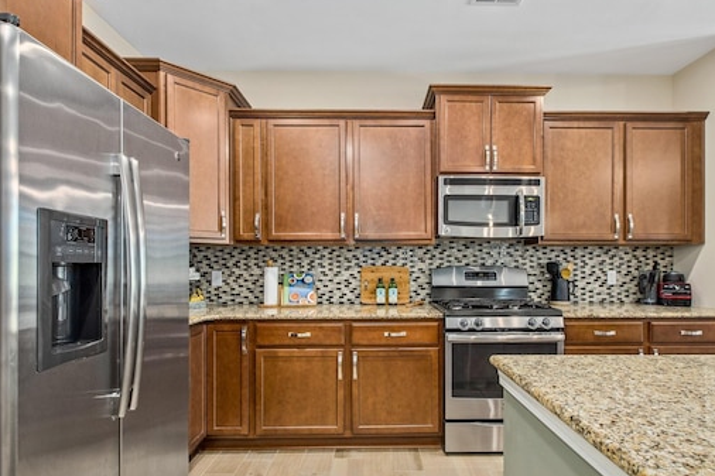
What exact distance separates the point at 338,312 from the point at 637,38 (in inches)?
106

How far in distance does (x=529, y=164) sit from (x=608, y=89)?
113cm

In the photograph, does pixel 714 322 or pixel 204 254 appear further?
pixel 204 254

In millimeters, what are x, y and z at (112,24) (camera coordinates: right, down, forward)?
(-1497, -1303, 3212)

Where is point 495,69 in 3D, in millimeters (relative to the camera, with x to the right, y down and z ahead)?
(1047, -1269, 3813)

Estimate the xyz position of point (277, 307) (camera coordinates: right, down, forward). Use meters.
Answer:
(-0.57, 0.50, 3.61)

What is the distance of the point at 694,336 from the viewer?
10.2ft

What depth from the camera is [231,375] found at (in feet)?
10.5

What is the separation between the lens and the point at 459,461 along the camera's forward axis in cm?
296

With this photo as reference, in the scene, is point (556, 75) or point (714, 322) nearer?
point (714, 322)

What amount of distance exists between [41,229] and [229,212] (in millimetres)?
2215

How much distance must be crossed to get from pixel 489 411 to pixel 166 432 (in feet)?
6.38

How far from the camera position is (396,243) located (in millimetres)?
3526

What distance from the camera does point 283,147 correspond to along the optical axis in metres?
3.54

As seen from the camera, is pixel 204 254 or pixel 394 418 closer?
pixel 394 418

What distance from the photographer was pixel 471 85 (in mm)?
3420

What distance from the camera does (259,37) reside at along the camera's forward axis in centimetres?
333

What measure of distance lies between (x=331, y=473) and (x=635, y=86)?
3.62 metres

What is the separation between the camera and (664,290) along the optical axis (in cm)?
352

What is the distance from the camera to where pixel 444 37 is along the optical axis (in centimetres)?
330

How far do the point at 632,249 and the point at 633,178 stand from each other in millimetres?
601
